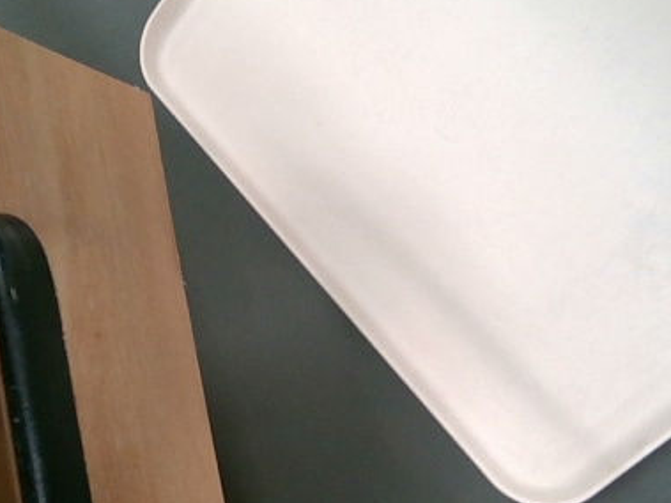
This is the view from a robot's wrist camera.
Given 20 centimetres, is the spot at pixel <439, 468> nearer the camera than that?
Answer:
No.
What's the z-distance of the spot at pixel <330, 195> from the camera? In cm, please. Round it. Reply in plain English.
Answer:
From where the picture was taken, the spot at pixel <330, 195> is about 40 centimetres away.
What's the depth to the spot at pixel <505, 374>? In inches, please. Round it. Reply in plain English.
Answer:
Relative to the camera, the spot at pixel <505, 374> sits at a depth of 14 inches.
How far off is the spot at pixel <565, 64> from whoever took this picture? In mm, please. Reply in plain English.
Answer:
The estimated depth of the spot at pixel <565, 64> from the camera is 352 millimetres.
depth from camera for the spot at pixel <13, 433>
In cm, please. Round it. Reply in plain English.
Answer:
The spot at pixel <13, 433> lies at roughly 12 centimetres from the camera.
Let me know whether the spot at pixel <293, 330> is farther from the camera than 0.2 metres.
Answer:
Yes.
